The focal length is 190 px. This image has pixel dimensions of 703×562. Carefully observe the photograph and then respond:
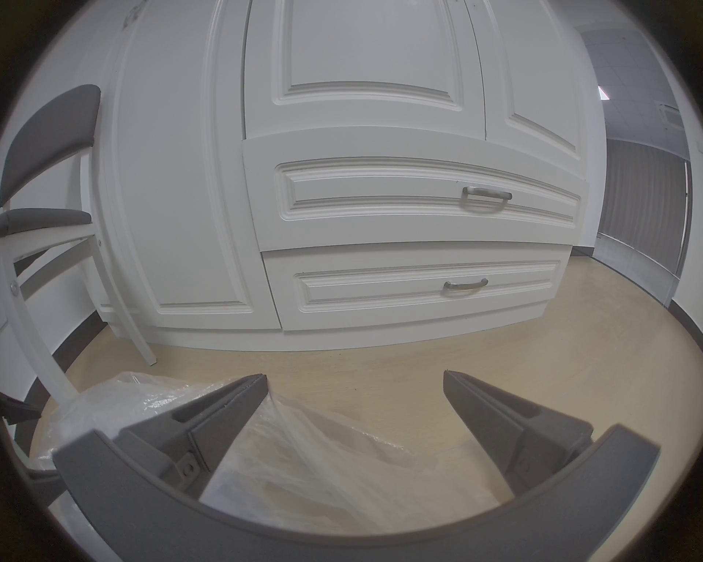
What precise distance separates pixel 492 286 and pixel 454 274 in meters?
0.12

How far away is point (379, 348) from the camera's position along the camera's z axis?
0.45m

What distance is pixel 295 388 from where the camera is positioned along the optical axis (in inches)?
13.93

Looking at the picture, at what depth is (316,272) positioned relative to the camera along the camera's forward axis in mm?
340

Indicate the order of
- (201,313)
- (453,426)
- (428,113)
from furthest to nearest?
(201,313)
(453,426)
(428,113)

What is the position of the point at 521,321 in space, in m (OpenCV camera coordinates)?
(0.536, 0.126, 0.466)

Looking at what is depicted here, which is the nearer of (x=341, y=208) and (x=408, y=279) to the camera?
(x=341, y=208)

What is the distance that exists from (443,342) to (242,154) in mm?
575

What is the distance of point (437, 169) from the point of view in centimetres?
25.8

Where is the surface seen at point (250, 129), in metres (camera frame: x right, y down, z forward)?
(-0.153, -0.231, 0.218)

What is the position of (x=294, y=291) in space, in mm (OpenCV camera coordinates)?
(-107, 18, 353)

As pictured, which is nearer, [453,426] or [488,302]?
[453,426]

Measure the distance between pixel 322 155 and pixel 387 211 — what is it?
12.9cm

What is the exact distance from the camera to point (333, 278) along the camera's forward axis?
349mm

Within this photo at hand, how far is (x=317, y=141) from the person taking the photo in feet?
0.76

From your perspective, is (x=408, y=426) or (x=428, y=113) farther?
(x=408, y=426)

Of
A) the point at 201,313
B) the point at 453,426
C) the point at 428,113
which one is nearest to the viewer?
the point at 428,113

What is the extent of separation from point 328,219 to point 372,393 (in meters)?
0.33

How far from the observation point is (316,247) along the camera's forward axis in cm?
31.4

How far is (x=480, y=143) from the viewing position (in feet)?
0.77

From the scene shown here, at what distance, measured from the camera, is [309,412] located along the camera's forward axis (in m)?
0.30

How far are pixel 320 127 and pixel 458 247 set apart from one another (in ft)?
1.02

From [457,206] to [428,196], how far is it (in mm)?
59
